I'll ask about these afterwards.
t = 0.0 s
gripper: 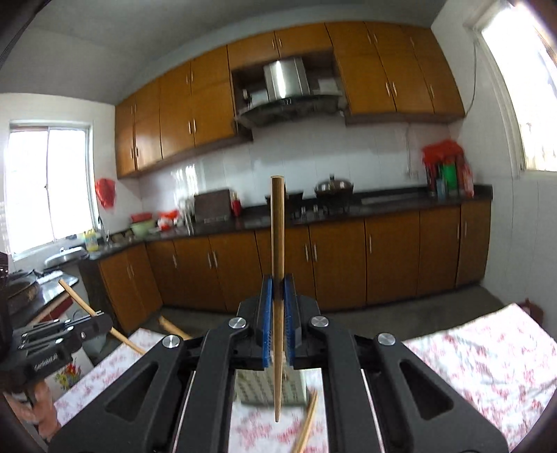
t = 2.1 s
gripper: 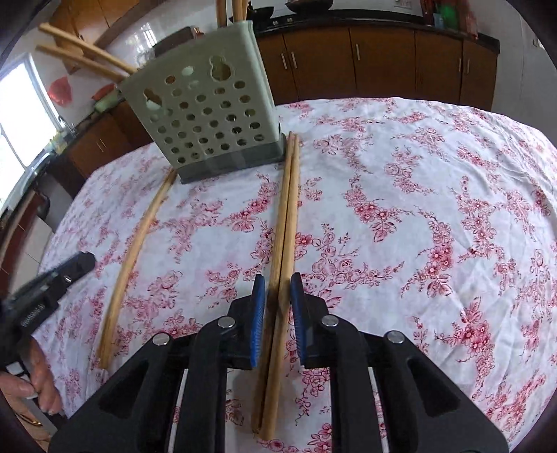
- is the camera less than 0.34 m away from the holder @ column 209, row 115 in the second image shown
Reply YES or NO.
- YES
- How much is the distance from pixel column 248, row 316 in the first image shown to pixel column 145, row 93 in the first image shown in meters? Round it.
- Close to 2.7 m.
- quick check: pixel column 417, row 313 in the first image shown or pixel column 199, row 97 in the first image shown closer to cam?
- Pixel column 417, row 313 in the first image shown, it seems.
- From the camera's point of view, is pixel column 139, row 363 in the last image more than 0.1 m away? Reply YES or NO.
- NO
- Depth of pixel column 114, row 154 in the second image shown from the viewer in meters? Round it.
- That's 1.4 m.
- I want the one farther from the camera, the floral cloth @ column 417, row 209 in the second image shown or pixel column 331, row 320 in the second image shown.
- The floral cloth @ column 417, row 209 in the second image shown is further away.
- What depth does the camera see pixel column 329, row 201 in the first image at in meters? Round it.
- Pixel column 329, row 201 in the first image sits about 1.6 m away.
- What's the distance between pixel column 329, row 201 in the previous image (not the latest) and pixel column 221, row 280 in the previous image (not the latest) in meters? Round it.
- Approximately 1.1 m.
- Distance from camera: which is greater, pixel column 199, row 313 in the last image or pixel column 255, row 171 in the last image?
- My answer is pixel column 255, row 171 in the last image.
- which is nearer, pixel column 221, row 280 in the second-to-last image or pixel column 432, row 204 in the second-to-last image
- Pixel column 432, row 204 in the second-to-last image is closest.
